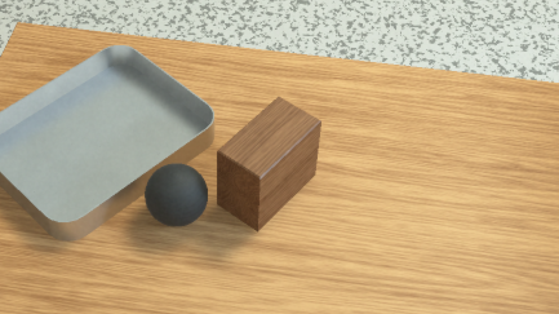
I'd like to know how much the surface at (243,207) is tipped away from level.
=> 90 degrees
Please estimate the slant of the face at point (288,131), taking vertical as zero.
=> 90 degrees
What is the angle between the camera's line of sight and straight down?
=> 41 degrees
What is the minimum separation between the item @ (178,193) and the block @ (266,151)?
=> 1.0 cm
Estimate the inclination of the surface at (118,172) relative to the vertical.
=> 90 degrees
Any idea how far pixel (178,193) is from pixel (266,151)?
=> 8.6 cm
